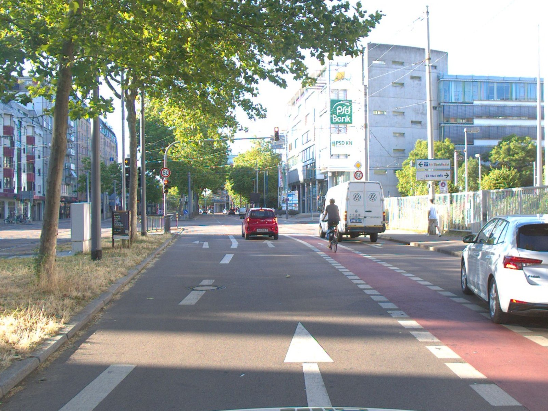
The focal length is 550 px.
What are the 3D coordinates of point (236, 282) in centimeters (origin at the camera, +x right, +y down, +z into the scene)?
(-76, 149, 1122)

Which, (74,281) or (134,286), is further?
(134,286)

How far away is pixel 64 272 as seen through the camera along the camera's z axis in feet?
34.9

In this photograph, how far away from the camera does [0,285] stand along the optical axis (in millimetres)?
9014

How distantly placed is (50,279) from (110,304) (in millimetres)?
1183

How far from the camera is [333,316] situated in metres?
7.67

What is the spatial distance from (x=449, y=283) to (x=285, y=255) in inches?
274

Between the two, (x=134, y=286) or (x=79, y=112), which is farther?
(x=79, y=112)

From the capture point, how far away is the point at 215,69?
10573 mm

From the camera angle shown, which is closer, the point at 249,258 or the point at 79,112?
the point at 79,112

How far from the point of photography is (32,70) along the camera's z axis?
9706 mm

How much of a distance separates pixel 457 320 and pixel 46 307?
218 inches

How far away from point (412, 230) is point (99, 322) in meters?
26.0

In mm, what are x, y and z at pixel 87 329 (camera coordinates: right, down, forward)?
(-2303, 1469, 6956)

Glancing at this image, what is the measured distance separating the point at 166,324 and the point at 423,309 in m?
3.77

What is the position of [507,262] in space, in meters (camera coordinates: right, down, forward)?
(3.00, 0.70, 7.01)

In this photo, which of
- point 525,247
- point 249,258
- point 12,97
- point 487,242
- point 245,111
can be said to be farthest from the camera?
point 245,111

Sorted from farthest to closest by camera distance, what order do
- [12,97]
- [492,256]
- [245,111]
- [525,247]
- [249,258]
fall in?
[245,111], [249,258], [12,97], [492,256], [525,247]

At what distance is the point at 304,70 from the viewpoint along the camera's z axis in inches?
466

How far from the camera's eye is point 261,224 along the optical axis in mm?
26402

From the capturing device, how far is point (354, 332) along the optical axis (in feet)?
22.5

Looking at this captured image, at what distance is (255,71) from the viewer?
12.1 m

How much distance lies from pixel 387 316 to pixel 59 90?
7.37m
